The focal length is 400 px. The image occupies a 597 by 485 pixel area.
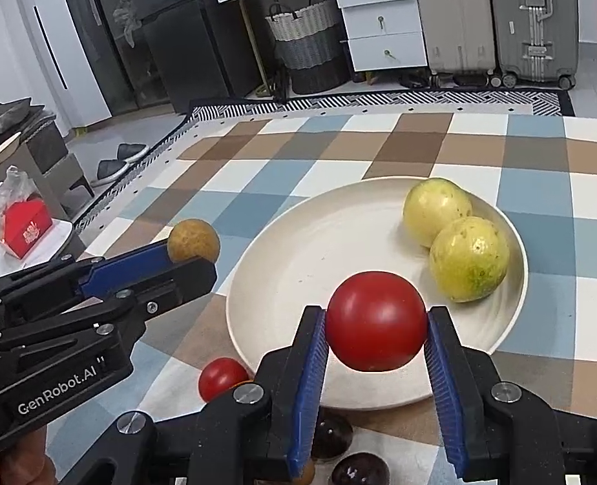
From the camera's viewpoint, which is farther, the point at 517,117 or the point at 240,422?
the point at 517,117

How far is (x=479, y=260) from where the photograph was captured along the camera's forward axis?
22.2 centimetres

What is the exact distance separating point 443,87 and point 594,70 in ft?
3.02

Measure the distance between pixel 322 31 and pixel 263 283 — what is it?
6.737ft

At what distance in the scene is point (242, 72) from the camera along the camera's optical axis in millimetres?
2235

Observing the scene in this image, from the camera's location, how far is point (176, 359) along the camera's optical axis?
0.30 m

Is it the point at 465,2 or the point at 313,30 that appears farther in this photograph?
the point at 313,30

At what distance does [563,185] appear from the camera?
12.09 inches

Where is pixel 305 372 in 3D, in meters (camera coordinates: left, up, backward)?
(-0.001, -0.032, -0.094)

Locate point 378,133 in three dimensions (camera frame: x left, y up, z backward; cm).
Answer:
(-9.9, 13.8, -48.0)

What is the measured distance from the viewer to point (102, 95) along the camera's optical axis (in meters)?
2.91

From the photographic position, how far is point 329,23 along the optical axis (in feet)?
6.50

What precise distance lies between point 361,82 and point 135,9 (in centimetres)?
164.5

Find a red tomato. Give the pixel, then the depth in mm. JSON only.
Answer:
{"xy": [376, 329], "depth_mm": 118}

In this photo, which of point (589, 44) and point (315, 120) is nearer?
point (315, 120)

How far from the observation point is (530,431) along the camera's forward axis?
0.06 metres

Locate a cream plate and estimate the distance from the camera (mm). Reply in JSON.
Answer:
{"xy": [292, 286], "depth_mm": 319}

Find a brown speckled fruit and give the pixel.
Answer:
[193,239]

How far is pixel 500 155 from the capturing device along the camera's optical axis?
0.37m

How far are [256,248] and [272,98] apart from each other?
2100mm
